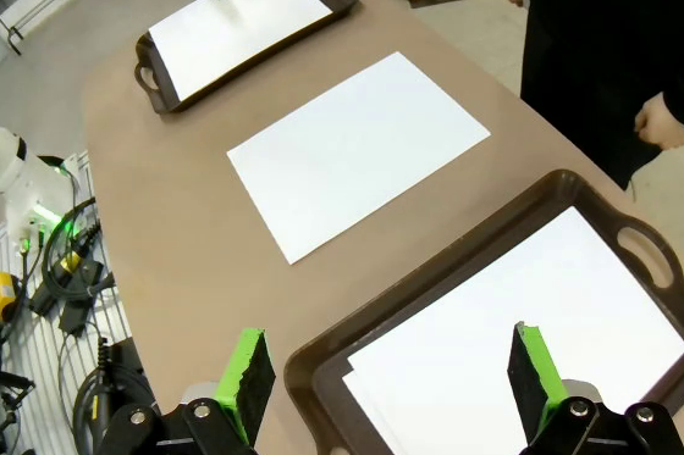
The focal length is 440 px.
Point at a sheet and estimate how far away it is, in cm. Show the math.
Position in the image: (325, 166)
Edges: (258, 209), (444, 91)
Size in pixels = √((444 − 258)² + (209 − 91)²) = 220 px
Physical size ≈ 29.5 cm
Depth = focal length × physical size ÷ size in pixels = 440 × 29.5 ÷ 220 = 59.0 cm
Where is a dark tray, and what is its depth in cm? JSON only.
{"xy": [335, 421], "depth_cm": 40.1}
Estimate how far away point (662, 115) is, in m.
0.543
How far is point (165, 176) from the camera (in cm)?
59.5
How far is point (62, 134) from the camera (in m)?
2.089
